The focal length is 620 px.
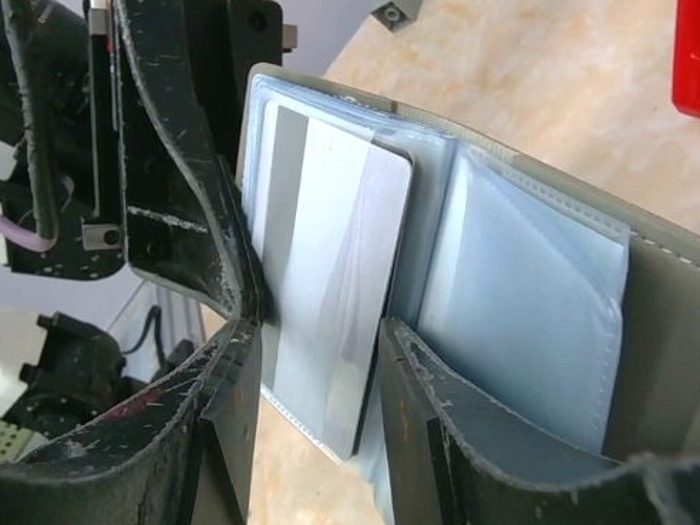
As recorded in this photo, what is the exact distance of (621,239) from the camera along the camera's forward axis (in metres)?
0.105

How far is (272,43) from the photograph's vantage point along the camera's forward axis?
22.6cm

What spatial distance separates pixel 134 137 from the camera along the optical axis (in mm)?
218

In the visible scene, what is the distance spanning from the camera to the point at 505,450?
7.4 centimetres

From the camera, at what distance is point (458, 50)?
1.593 ft

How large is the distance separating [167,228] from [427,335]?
12.0 centimetres

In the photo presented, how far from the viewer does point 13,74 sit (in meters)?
0.268

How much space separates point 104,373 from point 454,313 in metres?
0.408

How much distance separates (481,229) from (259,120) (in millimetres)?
74

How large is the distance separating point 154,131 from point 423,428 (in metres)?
0.172

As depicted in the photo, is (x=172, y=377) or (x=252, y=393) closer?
(x=172, y=377)

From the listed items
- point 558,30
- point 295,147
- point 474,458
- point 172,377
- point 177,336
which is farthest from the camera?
point 177,336

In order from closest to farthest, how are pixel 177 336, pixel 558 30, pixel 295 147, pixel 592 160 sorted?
1. pixel 295 147
2. pixel 592 160
3. pixel 558 30
4. pixel 177 336

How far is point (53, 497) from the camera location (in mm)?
42

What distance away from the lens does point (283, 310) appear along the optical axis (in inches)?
6.87

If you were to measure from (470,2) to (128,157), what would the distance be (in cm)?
38.1

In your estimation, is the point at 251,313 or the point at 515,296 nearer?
the point at 515,296

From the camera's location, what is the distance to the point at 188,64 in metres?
0.207

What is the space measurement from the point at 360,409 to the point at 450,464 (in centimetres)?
8.6

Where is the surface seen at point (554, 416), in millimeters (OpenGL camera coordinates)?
(38, -29, -118)

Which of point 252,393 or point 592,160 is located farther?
point 592,160

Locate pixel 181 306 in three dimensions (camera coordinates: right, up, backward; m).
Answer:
(-0.187, -0.048, -0.677)

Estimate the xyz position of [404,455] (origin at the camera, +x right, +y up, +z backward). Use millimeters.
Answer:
(9, -32, -104)
